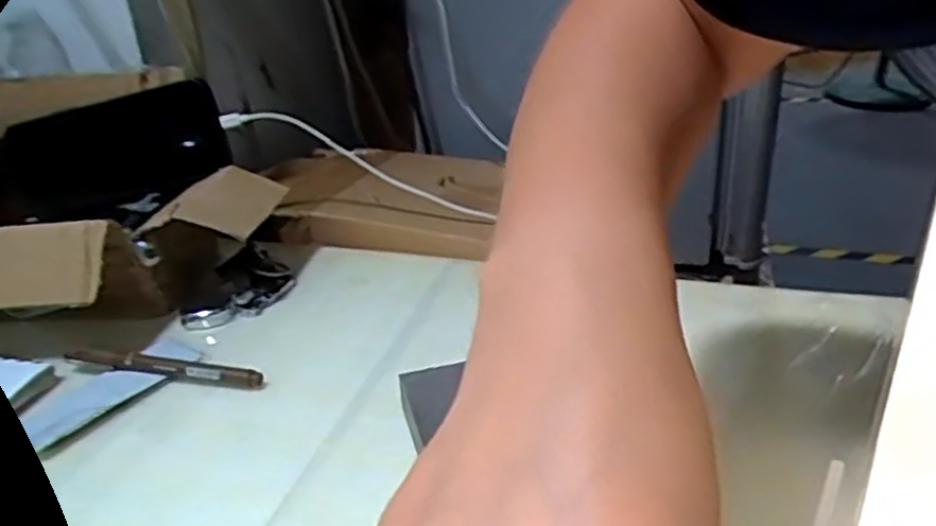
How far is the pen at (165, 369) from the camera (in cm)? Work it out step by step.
Edge pixels: (66, 353), (264, 381)
Real size parallel to the image plane: about 12.7 cm
Apparent size = sqrt((264 - 66)^2 + (381 - 353)^2) = 200 px
Focal length: about 770 px
Distance from the camera = focal length * real size / apparent size = 770 * 12.7 / 200 = 48.9 cm
